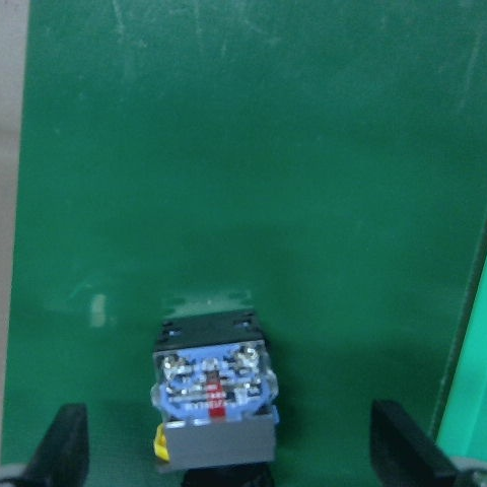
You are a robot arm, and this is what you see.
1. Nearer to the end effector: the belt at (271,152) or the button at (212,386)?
button
